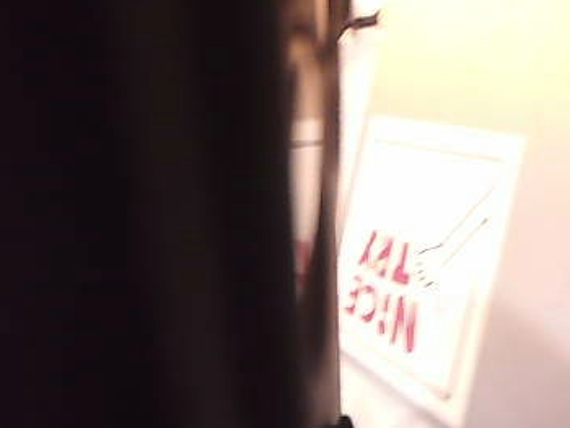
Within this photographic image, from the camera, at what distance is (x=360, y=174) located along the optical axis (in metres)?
0.298

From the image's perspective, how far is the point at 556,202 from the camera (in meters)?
0.200

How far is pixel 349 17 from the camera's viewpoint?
1.206ft

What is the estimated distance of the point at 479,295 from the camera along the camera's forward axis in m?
0.223

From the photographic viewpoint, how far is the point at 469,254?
23.0 centimetres

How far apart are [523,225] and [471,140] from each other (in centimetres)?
3.9

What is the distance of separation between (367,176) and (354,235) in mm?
24

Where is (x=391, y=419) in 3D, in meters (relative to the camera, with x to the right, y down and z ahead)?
(0.038, 0.072, 0.265)

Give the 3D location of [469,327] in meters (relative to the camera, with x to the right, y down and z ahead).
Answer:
(0.057, 0.035, 0.225)

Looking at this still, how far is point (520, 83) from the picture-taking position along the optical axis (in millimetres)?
220

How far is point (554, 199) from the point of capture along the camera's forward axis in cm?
20.1

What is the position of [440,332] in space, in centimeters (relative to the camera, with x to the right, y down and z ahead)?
(5.0, 3.8, 23.8)

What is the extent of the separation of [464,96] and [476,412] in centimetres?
10.2

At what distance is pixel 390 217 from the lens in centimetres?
27.3

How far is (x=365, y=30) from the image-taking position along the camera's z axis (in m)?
0.349

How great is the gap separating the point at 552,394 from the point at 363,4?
0.741 ft

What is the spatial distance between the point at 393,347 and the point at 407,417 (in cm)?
2.3

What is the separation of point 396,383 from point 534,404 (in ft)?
0.214
